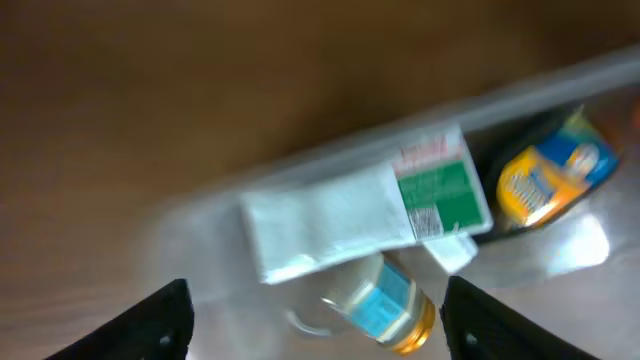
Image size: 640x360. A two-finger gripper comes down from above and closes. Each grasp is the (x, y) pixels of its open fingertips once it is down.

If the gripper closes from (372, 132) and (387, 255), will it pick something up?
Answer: Yes

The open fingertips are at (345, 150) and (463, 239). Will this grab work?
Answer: Yes

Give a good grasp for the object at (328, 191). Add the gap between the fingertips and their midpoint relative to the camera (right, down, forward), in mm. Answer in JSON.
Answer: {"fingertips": [[354, 140], [406, 255]], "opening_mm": 76, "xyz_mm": [36, 11, 196]}

